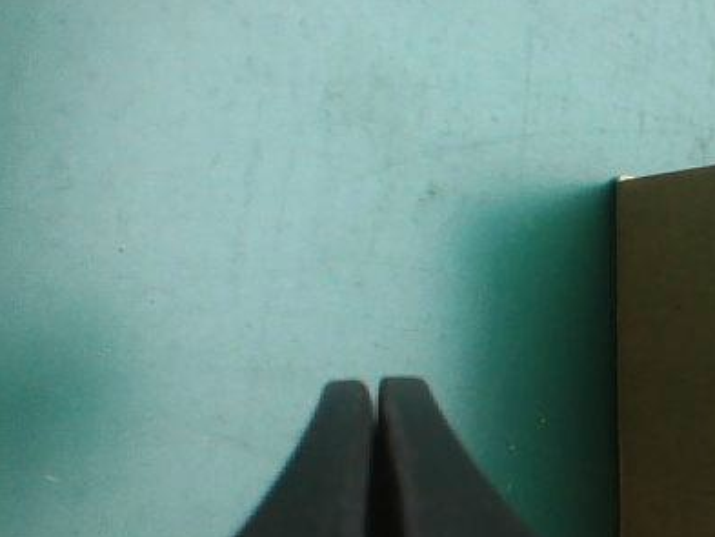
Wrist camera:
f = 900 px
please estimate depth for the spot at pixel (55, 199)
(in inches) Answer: 9.0in, roughly.
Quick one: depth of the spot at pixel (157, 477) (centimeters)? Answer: It's about 23.8cm away.
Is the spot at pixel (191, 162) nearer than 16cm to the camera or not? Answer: No.
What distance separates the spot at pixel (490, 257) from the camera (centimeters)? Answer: The depth is 28.4cm.
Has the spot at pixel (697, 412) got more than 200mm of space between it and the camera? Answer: Yes.
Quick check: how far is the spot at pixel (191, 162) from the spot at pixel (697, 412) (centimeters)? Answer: Approximately 16.5cm.
